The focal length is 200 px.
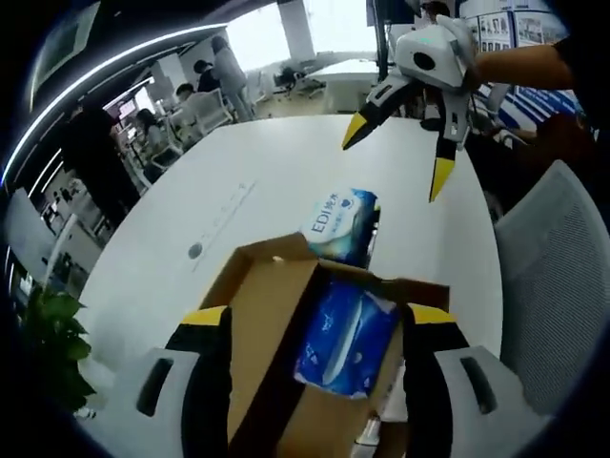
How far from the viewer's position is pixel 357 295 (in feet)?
0.721

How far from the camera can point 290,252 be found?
0.249m

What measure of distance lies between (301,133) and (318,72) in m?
1.862

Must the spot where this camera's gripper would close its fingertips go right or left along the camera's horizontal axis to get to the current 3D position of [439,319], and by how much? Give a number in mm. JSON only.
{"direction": "right", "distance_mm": 66}

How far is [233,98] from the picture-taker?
234.4cm

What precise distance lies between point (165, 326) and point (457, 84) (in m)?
0.568

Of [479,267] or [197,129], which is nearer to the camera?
[479,267]

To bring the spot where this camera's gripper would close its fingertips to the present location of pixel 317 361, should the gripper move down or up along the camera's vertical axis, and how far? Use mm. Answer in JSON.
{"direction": "down", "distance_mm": 99}

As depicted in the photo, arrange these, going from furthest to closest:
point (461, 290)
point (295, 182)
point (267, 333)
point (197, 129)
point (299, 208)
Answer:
point (197, 129)
point (295, 182)
point (299, 208)
point (461, 290)
point (267, 333)

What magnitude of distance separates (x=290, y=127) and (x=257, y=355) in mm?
745

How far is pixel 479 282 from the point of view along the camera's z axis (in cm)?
23.3

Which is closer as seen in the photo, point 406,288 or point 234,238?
point 406,288

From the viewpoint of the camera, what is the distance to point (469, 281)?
240 millimetres

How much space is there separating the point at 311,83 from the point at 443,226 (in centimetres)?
445.2

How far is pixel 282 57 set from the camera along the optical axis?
3466mm

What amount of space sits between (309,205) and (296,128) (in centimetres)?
42.8

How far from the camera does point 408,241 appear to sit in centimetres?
31.5

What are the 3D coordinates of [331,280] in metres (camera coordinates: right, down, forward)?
(0.022, 0.072, 0.240)

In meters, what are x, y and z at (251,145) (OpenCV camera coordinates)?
(-0.227, -0.275, 0.676)

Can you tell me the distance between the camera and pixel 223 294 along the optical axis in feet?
0.918

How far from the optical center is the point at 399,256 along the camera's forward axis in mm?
302

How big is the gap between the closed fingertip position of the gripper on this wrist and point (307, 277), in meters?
0.093

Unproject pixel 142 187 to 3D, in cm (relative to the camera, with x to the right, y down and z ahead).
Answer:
(-180.5, -35.3, 153.6)

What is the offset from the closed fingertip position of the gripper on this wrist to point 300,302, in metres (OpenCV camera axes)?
(-0.011, 0.036, 0.076)

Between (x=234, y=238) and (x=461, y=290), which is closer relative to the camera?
(x=461, y=290)

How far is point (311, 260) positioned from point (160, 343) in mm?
347

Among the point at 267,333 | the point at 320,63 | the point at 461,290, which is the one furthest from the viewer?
the point at 320,63
